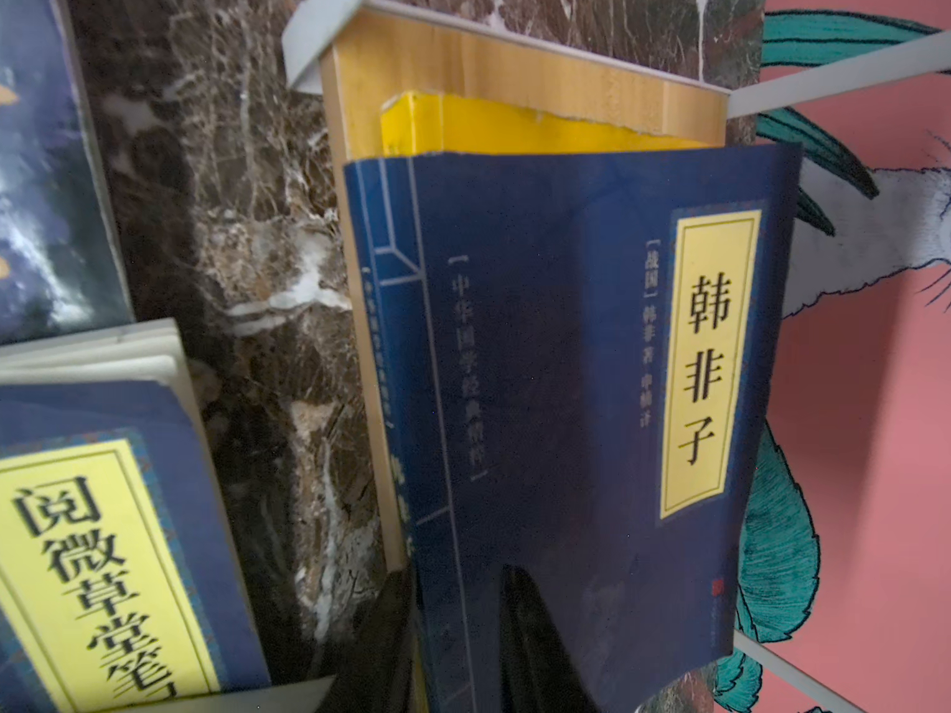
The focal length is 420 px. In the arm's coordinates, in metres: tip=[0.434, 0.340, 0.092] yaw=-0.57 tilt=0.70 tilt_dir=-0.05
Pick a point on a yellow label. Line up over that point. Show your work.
Yellow label: pixel (51, 517)
Going straight down, the gripper lands at: (331, 478)
Gap right in the picture ≈ -0.068 m
Gap up in the picture ≈ 0.021 m (as if seen from straight overhead; perspective puts the point's pixel below the landing spot)
Picture right, in the arm's axes = (cos(yaw), sin(yaw)) = (cos(-0.57), sin(-0.57)) = (0.842, -0.540)
Picture up, in the arm's axes = (-sin(yaw), cos(yaw)) = (0.540, 0.842)
Move = gap right · picture right + gap up · picture up = -0.068 · (0.842, -0.540) + 0.021 · (0.540, 0.842) = (-0.046, 0.054) m
Goal = tip + move = (0.434, 0.340) + (-0.046, 0.054) = (0.388, 0.394) m
Length of the move = √((-0.046)² + 0.054²) = 0.071 m
Already lined up (within 0.02 m)? 0.071 ≥ 0.02, so no
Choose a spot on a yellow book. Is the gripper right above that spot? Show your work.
Yellow book: pixel (429, 123)
Going straight down, the gripper lands at: (331, 478)
Gap right in the picture ≈ 0.006 m
Gap up in the picture ≈ 0.098 m
Picture right, in the arm's axes = (cos(yaw), sin(yaw)) = (cos(-0.57), sin(-0.57)) = (0.842, -0.540)
Picture up, in the arm's axes = (-sin(yaw), cos(yaw)) = (0.540, 0.842)
Move = gap right · picture right + gap up · picture up = 0.006 · (0.842, -0.540) + 0.098 · (0.540, 0.842) = (0.058, 0.079) m
Goal = tip + move = (0.434, 0.340) + (0.058, 0.079) = (0.492, 0.419) m
Length of the move = √(0.058² + 0.079²) = 0.098 m
Lined up (within 0.02 m)? 0.098 ≥ 0.02, so no
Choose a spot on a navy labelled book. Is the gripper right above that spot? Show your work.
Navy labelled book: pixel (574, 286)
Going straight down, the gripper lands at: (331, 478)
Gap right in the picture ≈ 0.036 m
Gap up in the picture ≈ 0.063 m
Picture right, in the arm's axes = (cos(yaw), sin(yaw)) = (cos(-0.57), sin(-0.57)) = (0.842, -0.540)
Picture up, in the arm's axes = (-sin(yaw), cos(yaw)) = (0.540, 0.842)
Move = gap right · picture right + gap up · picture up = 0.036 · (0.842, -0.540) + 0.063 · (0.540, 0.842) = (0.064, 0.034) m
Goal = tip + move = (0.434, 0.340) + (0.064, 0.034) = (0.498, 0.374) m
Length of the move = √(0.064² + 0.034²) = 0.072 m
Lined up (within 0.02 m)? 0.072 ≥ 0.02, so no
